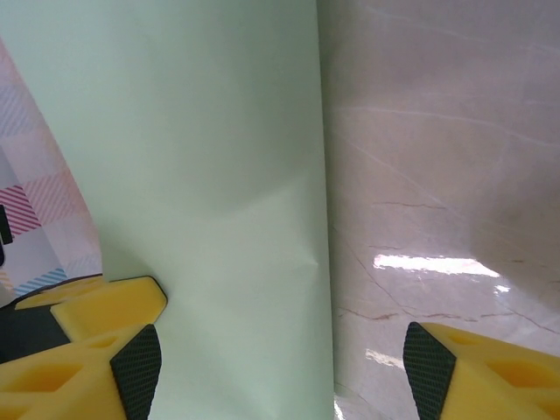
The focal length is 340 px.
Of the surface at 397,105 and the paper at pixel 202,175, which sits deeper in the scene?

paper at pixel 202,175

